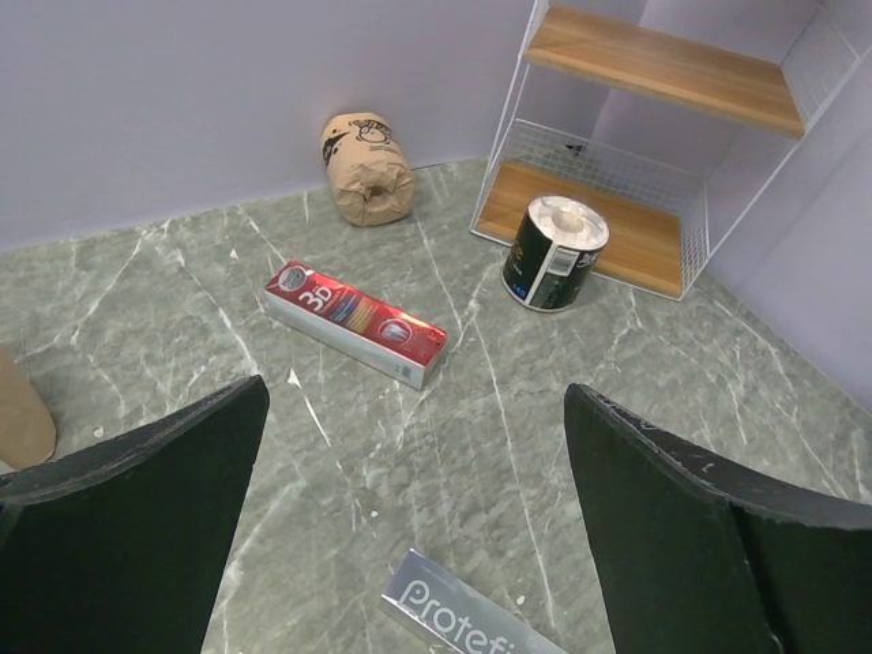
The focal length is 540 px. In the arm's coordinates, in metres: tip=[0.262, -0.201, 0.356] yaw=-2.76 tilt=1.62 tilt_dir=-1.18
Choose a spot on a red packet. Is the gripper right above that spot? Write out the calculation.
Red packet: at (353, 324)
Spot straight below the gripper: below the picture
Error right in the picture ≈ -0.032 m
Error up in the picture ≈ 0.289 m
Picture right, in the arm's axes = (cos(yaw), sin(yaw)) = (cos(-2.76), sin(-2.76)) = (-0.928, -0.372)
Picture up, in the arm's axes = (-sin(yaw), cos(yaw)) = (0.372, -0.928)
Move = error right × picture right + error up × picture up = -0.032 × (-0.928, -0.372) + 0.289 × (0.372, -0.928) = (0.137, -0.256) m
Goal = tip + move = (0.262, -0.201) + (0.137, -0.256) = (0.399, -0.457) m
Distance to move = √(0.137² + (-0.256)²) = 0.290 m
Lined up (within 0.02 m)? 0.290 ≥ 0.02, so no
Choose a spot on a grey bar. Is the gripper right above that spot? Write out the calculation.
Grey bar: at (457, 613)
Spot straight below the gripper: below the picture
Error right in the picture ≈ 0.077 m
Error up in the picture ≈ 0.024 m
Picture right, in the arm's axes = (cos(yaw), sin(yaw)) = (cos(-2.76), sin(-2.76)) = (-0.928, -0.372)
Picture up, in the arm's axes = (-sin(yaw), cos(yaw)) = (0.372, -0.928)
Move = error right × picture right + error up × picture up = 0.077 × (-0.928, -0.372) + 0.024 × (0.372, -0.928) = (-0.063, -0.051) m
Goal = tip + move = (0.262, -0.201) + (-0.063, -0.051) = (0.199, -0.252) m
Distance to move = √((-0.063)² + (-0.051)²) = 0.081 m
Lined up (within 0.02 m)? 0.081 ≥ 0.02, so no
